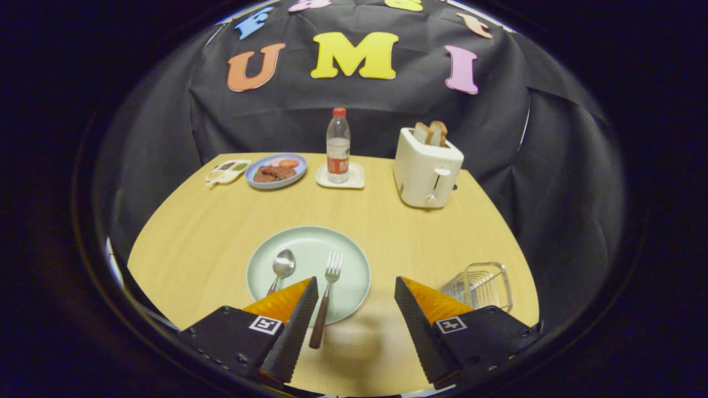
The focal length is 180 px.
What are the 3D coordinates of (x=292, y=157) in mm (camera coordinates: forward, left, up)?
(580, 234, 185)

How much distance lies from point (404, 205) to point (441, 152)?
0.176 meters

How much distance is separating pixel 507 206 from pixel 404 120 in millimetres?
715

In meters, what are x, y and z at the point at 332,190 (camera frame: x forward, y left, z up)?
(0.472, 0.072, 0.040)

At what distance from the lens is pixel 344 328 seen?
0.194m

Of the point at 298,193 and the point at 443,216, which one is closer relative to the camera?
the point at 443,216

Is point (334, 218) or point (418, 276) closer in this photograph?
point (418, 276)

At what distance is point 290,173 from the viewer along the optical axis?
490mm

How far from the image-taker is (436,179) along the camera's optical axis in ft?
1.191

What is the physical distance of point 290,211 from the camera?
398 millimetres

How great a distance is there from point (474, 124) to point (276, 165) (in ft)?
2.734

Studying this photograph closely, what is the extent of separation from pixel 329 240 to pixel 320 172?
29.2 centimetres

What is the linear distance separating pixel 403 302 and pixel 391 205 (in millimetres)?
332

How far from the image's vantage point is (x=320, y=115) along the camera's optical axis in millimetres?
635

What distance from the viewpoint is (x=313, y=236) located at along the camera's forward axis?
325mm

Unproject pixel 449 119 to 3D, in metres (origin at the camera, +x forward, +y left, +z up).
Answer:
(0.603, -0.385, 0.408)

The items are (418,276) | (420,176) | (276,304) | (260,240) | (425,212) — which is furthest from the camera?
(425,212)

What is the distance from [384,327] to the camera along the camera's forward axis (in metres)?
0.196

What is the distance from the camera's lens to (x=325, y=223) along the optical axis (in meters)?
0.375

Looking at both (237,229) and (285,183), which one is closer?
(237,229)

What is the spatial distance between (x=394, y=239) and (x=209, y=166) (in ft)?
2.726

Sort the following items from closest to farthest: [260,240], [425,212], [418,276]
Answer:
[418,276]
[260,240]
[425,212]

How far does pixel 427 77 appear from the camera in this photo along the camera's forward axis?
48.5 cm
